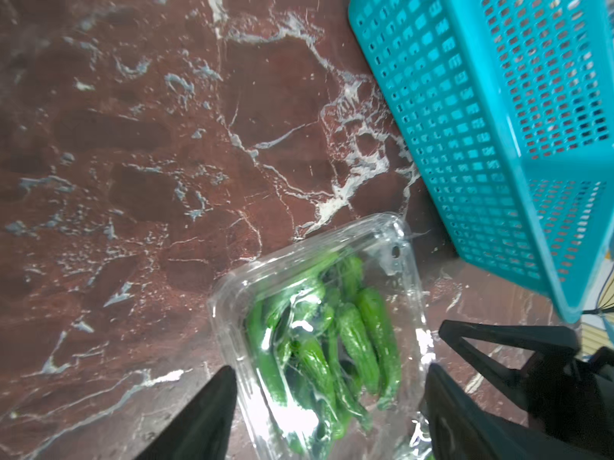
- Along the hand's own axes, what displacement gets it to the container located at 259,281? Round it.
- left by 0.05 meters, then down by 0.03 meters, then forward by 0.09 meters
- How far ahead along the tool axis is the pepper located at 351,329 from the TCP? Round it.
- 0.08 meters
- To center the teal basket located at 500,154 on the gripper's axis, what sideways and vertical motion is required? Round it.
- right by 0.12 meters, then up by 0.05 meters
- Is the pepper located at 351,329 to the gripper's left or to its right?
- right
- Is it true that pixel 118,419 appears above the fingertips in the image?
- no
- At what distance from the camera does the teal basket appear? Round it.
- 0.18 meters
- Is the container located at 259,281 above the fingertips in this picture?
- yes
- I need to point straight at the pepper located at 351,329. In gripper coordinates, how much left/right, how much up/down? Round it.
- right by 0.02 meters, then down by 0.06 meters
